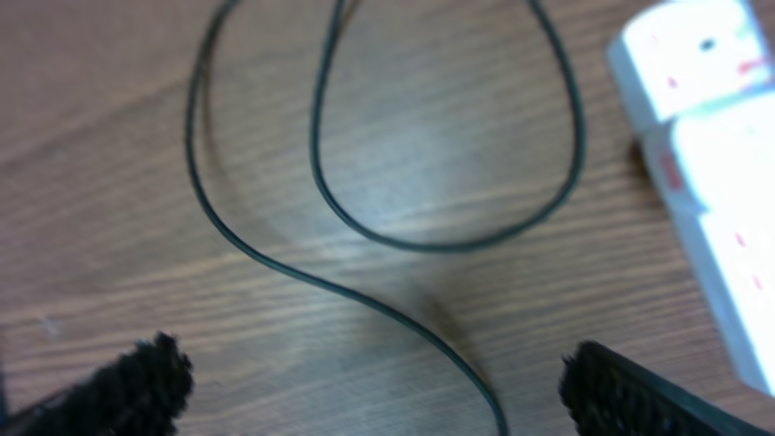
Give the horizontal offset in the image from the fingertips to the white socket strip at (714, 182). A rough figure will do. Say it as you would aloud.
right by one hundred forty-four millimetres

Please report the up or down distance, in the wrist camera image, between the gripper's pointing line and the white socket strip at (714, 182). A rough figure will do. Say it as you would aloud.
up by fourteen millimetres

